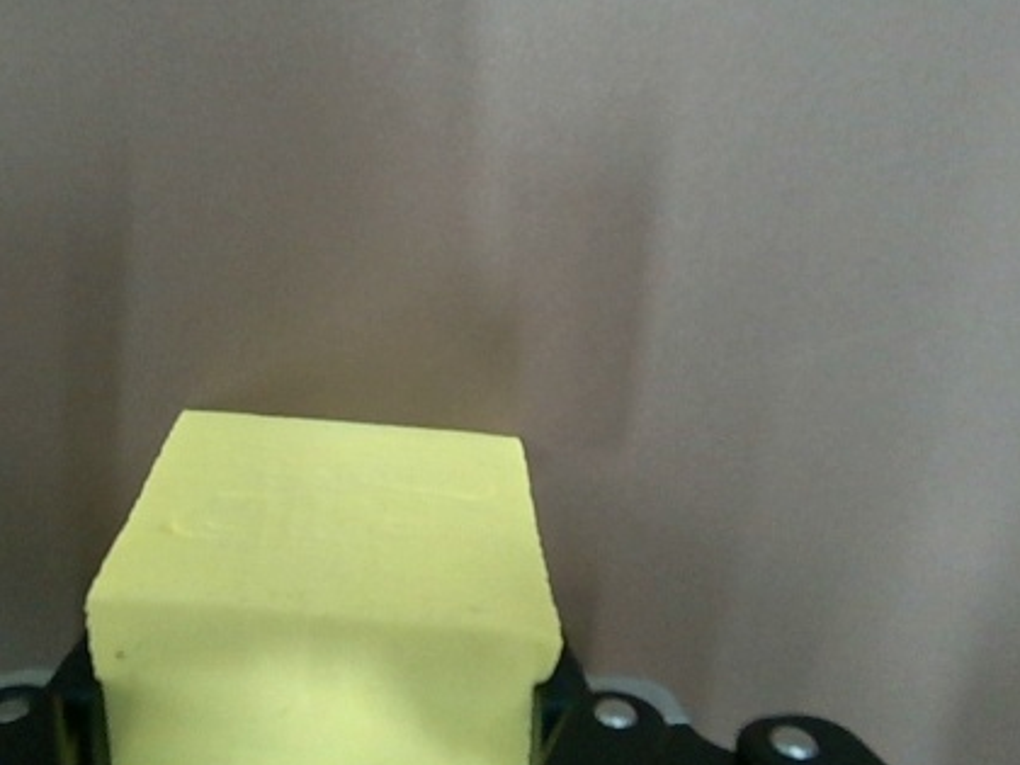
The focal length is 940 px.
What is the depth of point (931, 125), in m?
0.154
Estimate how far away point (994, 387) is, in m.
0.167
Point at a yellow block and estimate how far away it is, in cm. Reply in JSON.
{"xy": [321, 618], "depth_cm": 11.5}
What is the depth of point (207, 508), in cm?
13.6
